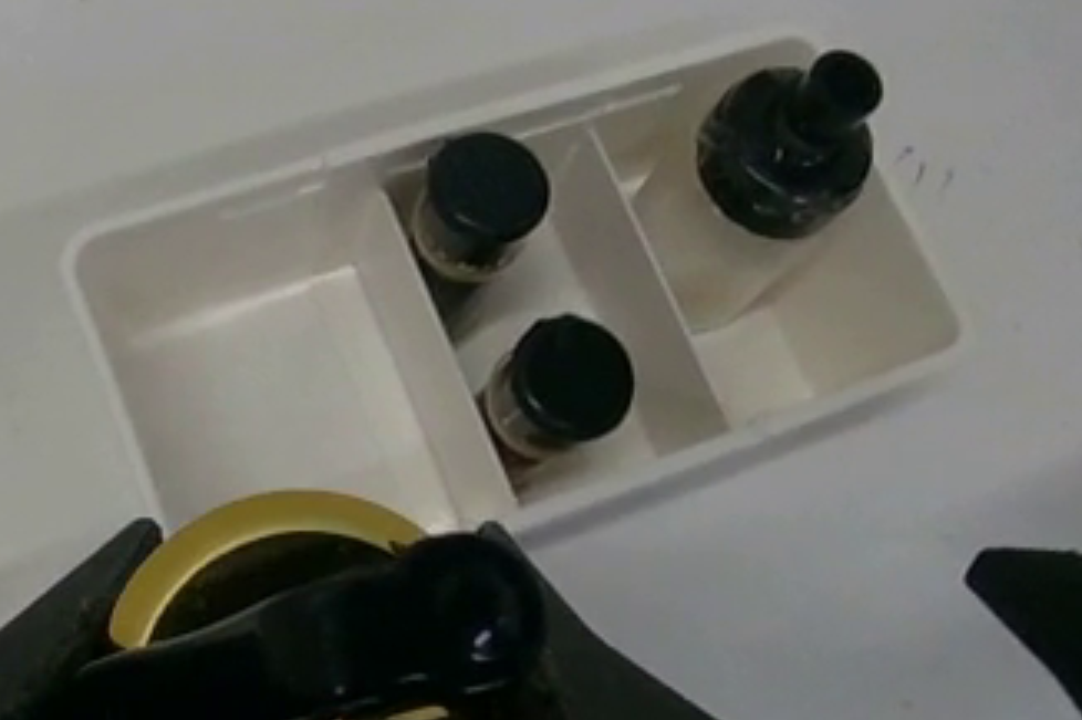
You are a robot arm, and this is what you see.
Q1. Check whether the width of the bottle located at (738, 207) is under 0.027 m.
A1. no

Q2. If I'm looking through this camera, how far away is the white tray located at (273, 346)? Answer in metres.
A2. approximately 0.516 m

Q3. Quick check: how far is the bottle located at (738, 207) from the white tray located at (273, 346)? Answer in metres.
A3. approximately 0.184 m

